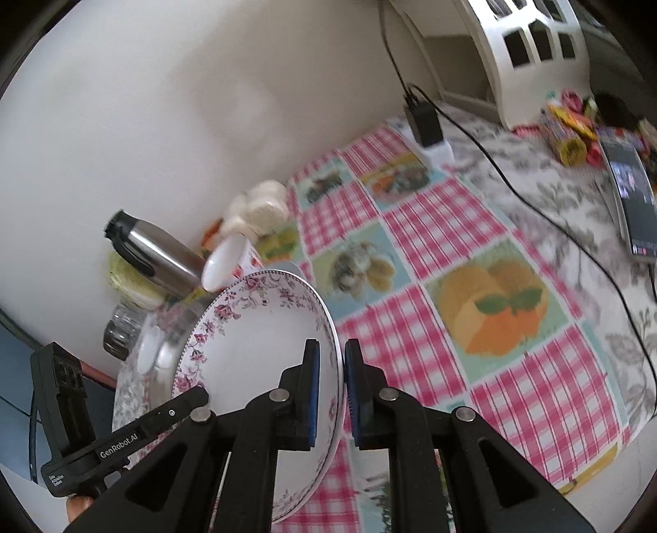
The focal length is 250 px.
The distance from the camera to the spot at x=378, y=297 is 27.4 centimeters.
The estimated depth of the spot at x=142, y=133 from the camera is 40.5 centimeters.
The spot at x=296, y=66 has a depth from the camera of 39.8 centimeters.
